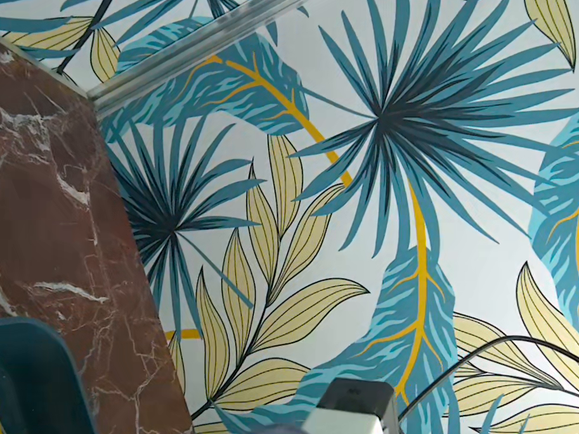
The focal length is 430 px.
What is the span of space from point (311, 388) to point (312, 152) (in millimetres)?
376

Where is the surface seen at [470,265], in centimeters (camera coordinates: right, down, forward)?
(28.1, 7.3, 67.2)

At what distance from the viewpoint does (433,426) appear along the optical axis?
0.66m

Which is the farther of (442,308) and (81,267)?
(442,308)

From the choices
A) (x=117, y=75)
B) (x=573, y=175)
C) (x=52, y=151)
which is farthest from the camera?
(x=117, y=75)

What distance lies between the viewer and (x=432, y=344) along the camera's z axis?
66.8 centimetres

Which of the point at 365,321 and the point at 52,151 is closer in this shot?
the point at 52,151

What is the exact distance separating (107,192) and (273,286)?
12.31 inches

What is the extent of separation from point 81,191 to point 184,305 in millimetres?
259

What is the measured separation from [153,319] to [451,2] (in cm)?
68.6

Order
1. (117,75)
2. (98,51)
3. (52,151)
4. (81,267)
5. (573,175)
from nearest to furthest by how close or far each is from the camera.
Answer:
1. (81,267)
2. (52,151)
3. (573,175)
4. (98,51)
5. (117,75)

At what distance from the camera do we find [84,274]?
0.55m

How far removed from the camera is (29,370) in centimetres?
36.8

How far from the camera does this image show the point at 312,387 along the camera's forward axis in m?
0.70

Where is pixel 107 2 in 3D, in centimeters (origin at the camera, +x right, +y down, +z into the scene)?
(-27.3, -29.7, 65.2)

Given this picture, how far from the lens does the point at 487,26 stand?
0.72 metres

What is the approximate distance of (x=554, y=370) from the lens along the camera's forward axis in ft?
2.08

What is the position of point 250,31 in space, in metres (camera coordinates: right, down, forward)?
(-0.073, -0.310, 0.794)

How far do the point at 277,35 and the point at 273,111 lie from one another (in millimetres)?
131

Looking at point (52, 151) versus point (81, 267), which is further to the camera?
point (52, 151)

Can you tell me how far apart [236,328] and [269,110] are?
36.6cm

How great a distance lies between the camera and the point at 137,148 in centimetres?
81.4

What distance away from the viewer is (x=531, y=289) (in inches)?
25.67
